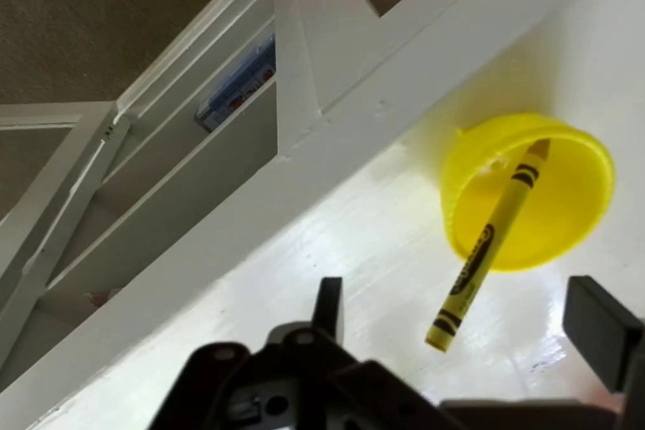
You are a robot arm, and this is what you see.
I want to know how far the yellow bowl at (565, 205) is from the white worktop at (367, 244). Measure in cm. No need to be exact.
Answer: 8 centimeters
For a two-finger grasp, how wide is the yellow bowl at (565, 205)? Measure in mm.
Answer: 57 millimeters
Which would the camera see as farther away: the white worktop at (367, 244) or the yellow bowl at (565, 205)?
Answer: the white worktop
